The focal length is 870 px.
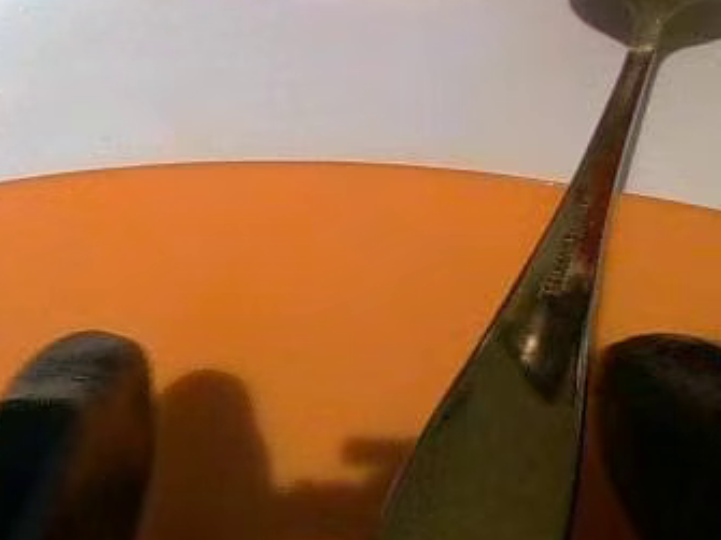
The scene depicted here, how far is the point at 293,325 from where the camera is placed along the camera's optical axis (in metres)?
0.114

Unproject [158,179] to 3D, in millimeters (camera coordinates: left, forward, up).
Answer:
(32, 137, 14)

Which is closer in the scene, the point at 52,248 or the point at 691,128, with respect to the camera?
the point at 52,248

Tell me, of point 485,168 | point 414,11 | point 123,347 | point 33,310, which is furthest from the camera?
point 414,11

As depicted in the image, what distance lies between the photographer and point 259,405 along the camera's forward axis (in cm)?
10.8

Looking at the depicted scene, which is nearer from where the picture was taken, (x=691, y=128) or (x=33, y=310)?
(x=33, y=310)

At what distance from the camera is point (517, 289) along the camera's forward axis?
4.48 inches

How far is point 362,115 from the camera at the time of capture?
0.164 m

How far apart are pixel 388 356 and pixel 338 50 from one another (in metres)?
0.092

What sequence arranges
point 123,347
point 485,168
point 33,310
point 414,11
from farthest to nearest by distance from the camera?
point 414,11
point 485,168
point 33,310
point 123,347

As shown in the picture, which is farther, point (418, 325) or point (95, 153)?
point (95, 153)

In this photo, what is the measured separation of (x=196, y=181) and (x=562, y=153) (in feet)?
0.201

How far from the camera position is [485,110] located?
161mm

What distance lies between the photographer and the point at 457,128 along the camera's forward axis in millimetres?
158

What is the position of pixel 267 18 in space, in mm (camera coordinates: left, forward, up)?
(21, 195, 56)

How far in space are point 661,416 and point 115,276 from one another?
74 mm

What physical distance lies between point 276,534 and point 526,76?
0.105 meters

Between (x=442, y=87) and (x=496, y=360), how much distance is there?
0.255 ft

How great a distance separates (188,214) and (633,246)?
0.207 feet

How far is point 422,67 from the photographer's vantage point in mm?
174

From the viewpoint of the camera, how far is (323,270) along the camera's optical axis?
0.392 ft

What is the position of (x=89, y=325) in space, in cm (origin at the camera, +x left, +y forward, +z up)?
(3.7, 11.7, -0.8)

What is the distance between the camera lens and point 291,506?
0.325 ft
